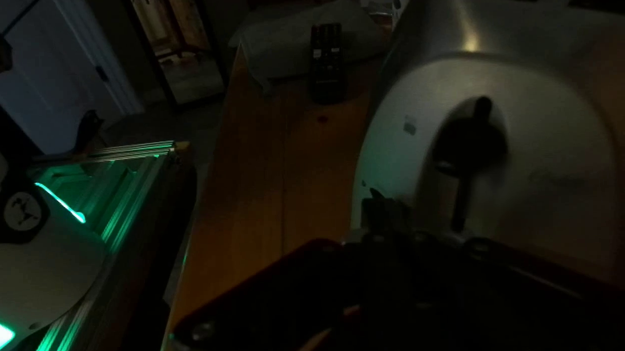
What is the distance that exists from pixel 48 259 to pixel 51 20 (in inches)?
75.08

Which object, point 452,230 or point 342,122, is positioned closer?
point 452,230

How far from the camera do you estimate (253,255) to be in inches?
11.32

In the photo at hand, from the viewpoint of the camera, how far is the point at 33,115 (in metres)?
1.688

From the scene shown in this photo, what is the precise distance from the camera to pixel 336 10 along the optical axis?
61.2 centimetres

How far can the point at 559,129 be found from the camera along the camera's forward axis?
0.377ft

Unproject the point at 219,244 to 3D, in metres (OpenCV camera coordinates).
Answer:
(-0.075, 0.057, 0.300)

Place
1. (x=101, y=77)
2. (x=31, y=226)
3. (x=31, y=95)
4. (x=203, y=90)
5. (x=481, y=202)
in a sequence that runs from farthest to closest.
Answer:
(x=203, y=90)
(x=101, y=77)
(x=31, y=95)
(x=31, y=226)
(x=481, y=202)

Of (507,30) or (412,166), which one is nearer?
(507,30)

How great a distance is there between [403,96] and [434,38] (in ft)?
0.081

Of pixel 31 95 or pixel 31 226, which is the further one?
pixel 31 95

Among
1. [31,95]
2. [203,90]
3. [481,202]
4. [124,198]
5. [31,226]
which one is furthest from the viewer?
[203,90]

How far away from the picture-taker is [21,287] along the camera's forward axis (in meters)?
0.348

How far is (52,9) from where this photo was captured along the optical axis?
1.779 metres

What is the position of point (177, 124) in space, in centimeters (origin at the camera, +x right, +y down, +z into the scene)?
(-74.8, -28.2, 205.2)

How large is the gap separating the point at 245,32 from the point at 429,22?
0.520 meters

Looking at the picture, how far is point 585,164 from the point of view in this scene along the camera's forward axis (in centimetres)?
11.5

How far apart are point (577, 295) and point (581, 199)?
0.037 m

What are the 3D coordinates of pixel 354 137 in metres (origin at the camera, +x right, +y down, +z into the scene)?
(0.043, -0.039, 0.377)

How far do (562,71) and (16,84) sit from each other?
81.38 inches

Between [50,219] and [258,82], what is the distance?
0.277 m

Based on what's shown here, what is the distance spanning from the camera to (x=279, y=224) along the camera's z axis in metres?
0.306

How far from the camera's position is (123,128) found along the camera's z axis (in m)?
2.118
